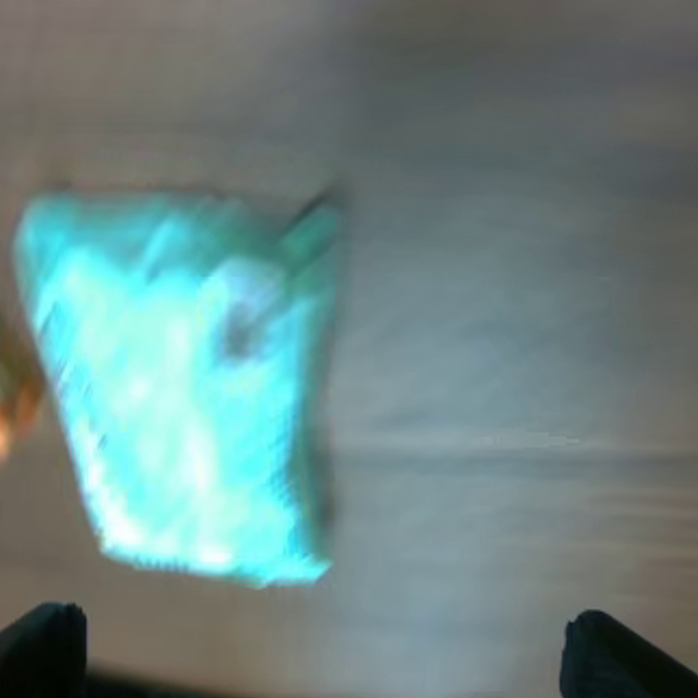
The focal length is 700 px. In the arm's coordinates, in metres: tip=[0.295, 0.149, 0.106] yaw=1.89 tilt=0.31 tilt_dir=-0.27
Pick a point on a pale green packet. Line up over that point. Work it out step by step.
Pale green packet: pixel (178, 290)
Going straight down, the gripper lands at: (409, 244)
Error right in the image ≈ -0.065 m
Error up in the image ≈ -0.018 m
Image right, in the arm's axes = (cos(yaw), sin(yaw)) = (cos(1.89), sin(1.89)) = (-0.314, 0.949)
Image up, in the arm's axes = (-sin(yaw), cos(yaw)) = (-0.949, -0.314)
Move = error right × image right + error up × image up = -0.065 × (-0.314, 0.949) + (-0.018) × (-0.949, -0.314) = (0.037, -0.056) m
Goal = tip + move = (0.295, 0.149) + (0.037, -0.056) = (0.332, 0.093) m
Distance to move = √(0.037² + (-0.056)²) = 0.067 m
Lined up before moving (within 0.02 m)? 0.067 ≥ 0.02, so no
